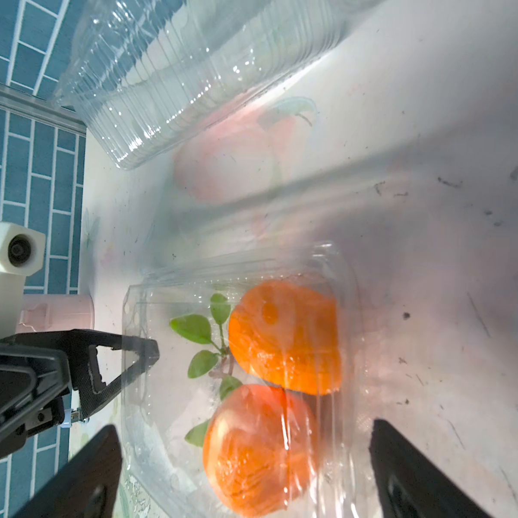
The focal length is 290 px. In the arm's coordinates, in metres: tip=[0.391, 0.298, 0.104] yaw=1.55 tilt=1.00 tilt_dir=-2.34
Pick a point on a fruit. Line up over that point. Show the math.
Fruit: pixel (260, 472)
Where the gripper would land: (367, 388)
Gap right in the picture ≈ -0.028 m
Gap up in the picture ≈ -0.033 m
Picture right, in the arm's axes = (cos(yaw), sin(yaw)) = (cos(1.55), sin(1.55)) = (0.021, 1.000)
Picture up, in the arm's axes = (-sin(yaw), cos(yaw)) = (-1.000, 0.021)
Move = gap right × picture right + gap up × picture up = -0.028 × (0.021, 1.000) + (-0.033) × (-1.000, 0.021) = (0.032, -0.029) m
Target = tip + move = (0.391, 0.298) + (0.032, -0.029) = (0.423, 0.269) m
Distance to move = √(0.032² + (-0.029)²) = 0.043 m
Lined up to begin with (within 0.02 m)? 0.043 ≥ 0.02, so no
